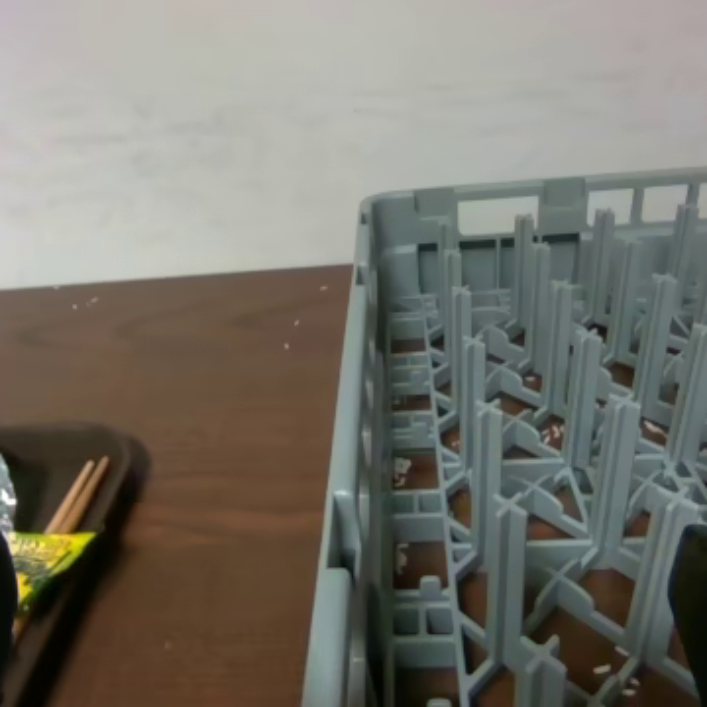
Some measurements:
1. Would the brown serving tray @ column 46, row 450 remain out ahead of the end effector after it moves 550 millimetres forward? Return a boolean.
false
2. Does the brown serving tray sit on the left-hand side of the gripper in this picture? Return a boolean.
true
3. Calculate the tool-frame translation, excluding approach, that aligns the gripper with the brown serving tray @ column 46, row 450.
left by 191 millimetres, then down by 151 millimetres
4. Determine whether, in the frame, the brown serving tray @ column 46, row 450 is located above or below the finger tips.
above
